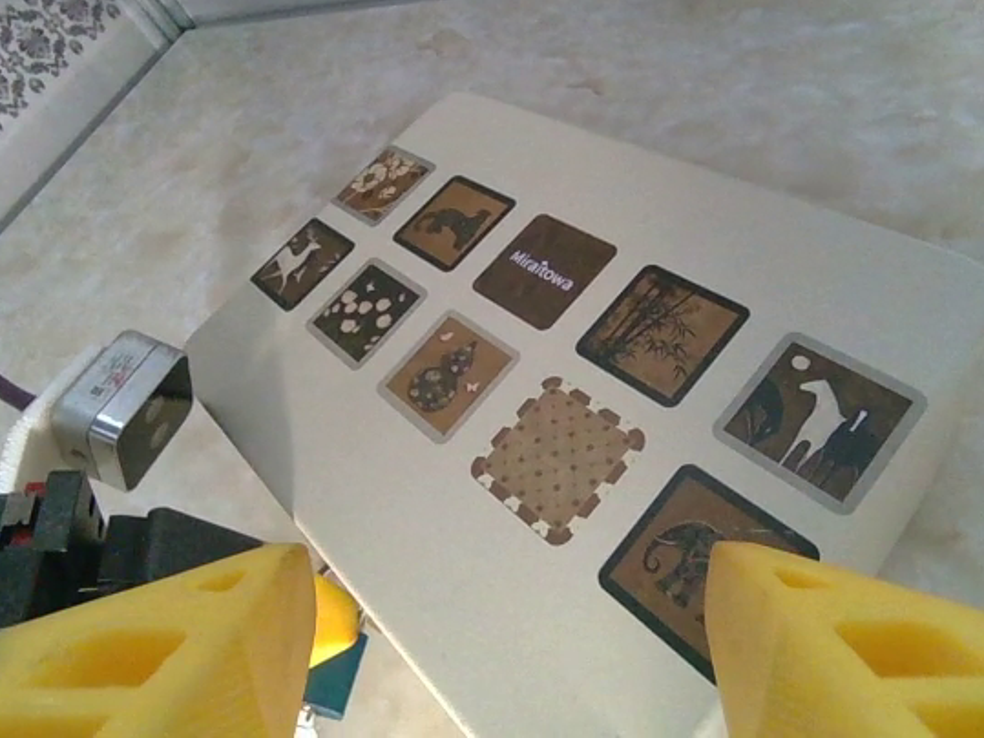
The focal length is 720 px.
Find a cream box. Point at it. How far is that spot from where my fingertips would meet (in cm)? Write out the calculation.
Where the fingertips would meet: at (510, 578), depth ≈ 9.3 cm
Cream box: at (743, 245), depth ≈ 22.2 cm
Forward = object depth − fingertip depth = 22.2 − 9.3 = 12.9 cm
Right of the fingertips ≈ 7.3 cm
Down from the fingertips ≈ -5.4 cm
Straight-line distance = √(forward² + right² + down²) = √(12.9² + 7.3² + (-5.4)²) = 15.8 cm
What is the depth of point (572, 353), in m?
0.222
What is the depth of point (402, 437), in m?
0.228
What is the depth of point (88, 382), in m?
0.230
